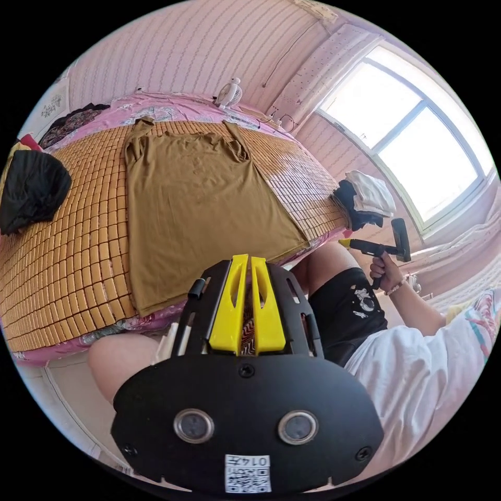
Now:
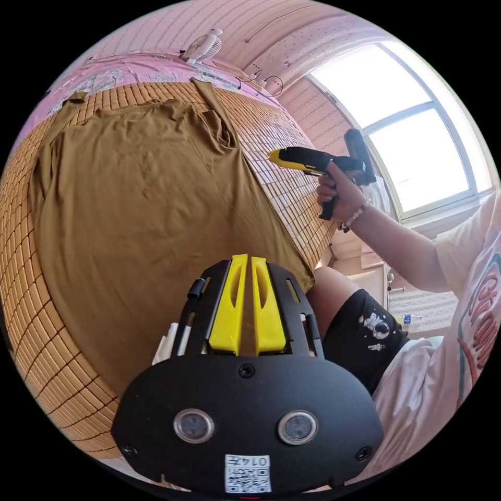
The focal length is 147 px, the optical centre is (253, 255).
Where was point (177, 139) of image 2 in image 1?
[214, 153]
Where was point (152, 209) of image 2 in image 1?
[198, 178]
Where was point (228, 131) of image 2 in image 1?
[245, 151]
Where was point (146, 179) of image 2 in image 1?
[197, 167]
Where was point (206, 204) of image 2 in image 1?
[227, 182]
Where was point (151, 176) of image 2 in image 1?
[199, 167]
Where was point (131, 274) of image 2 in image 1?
[181, 198]
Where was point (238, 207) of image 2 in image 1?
[247, 187]
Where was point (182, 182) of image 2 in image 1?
[216, 171]
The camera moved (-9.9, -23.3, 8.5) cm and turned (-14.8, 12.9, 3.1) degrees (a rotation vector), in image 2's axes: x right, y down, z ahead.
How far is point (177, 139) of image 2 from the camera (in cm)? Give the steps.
In image 1: (214, 153)
Lens distortion: too large to triangulate
Estimated depth ≈ 23.0 cm
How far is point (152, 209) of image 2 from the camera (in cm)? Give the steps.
In image 1: (198, 178)
Lens distortion: too large to triangulate
Estimated depth ≈ 18.4 cm
